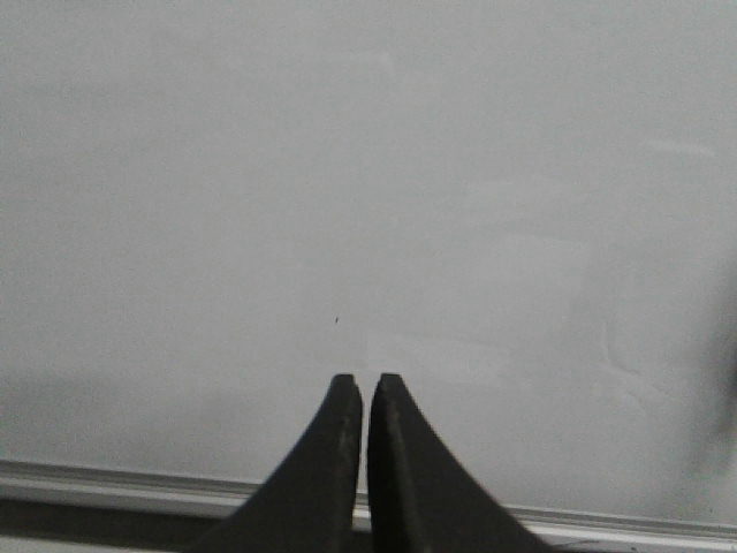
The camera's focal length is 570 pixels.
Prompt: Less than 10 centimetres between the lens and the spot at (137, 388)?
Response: Nope.

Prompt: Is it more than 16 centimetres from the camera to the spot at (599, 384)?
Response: Yep.

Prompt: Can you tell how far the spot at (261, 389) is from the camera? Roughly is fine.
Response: 25 centimetres.

